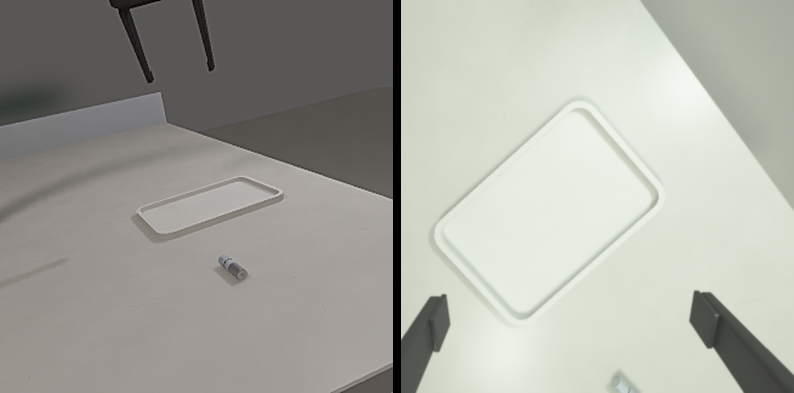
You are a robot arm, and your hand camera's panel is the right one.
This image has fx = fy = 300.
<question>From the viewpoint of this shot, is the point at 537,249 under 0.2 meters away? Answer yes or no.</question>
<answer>no</answer>
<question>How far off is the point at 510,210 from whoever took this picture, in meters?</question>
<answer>approximately 0.337 meters</answer>
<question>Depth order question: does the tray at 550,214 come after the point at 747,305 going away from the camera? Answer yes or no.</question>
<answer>no</answer>
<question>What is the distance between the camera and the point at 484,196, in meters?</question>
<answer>approximately 0.330 meters</answer>
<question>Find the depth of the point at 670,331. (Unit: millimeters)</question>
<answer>approximately 389 millimeters</answer>
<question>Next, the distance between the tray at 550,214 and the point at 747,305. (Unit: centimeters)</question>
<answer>approximately 26.6 centimeters</answer>
